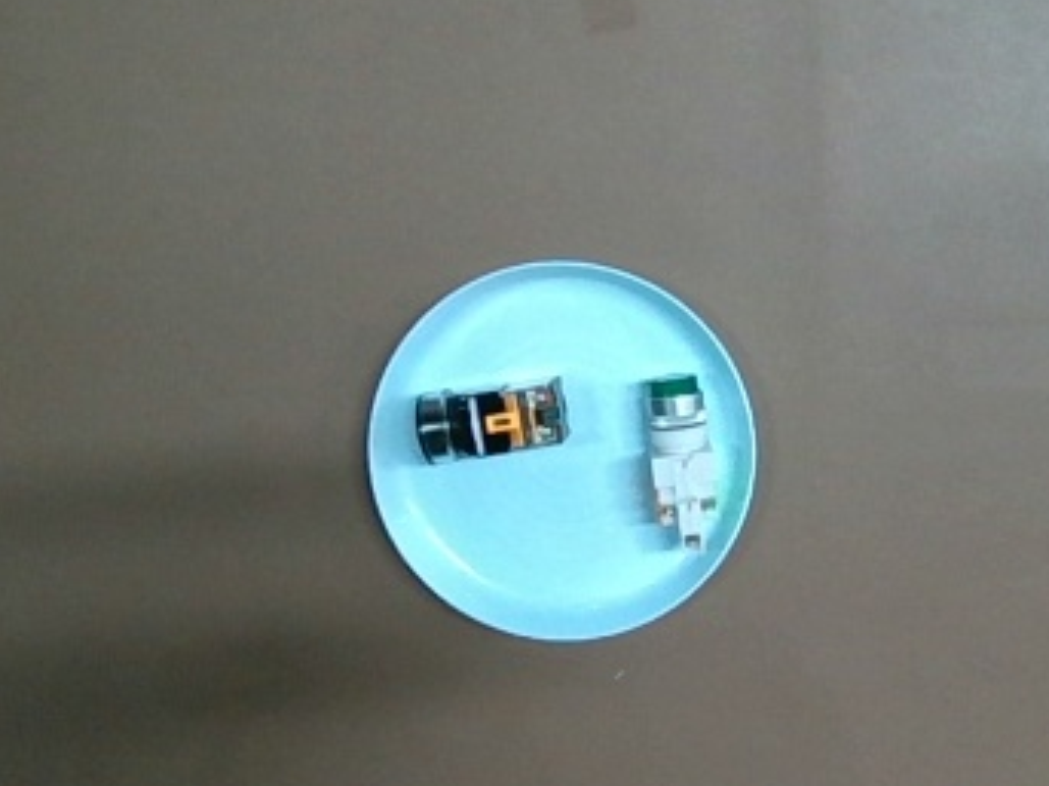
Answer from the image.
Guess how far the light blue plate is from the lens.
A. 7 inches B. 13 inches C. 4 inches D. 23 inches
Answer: D. 23 inches
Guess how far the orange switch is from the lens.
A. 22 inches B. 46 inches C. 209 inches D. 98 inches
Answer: A. 22 inches
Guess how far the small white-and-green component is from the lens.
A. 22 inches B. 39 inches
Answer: A. 22 inches
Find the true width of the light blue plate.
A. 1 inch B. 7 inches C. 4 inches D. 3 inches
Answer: B. 7 inches
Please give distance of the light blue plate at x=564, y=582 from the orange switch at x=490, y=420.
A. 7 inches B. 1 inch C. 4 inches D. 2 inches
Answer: C. 4 inches
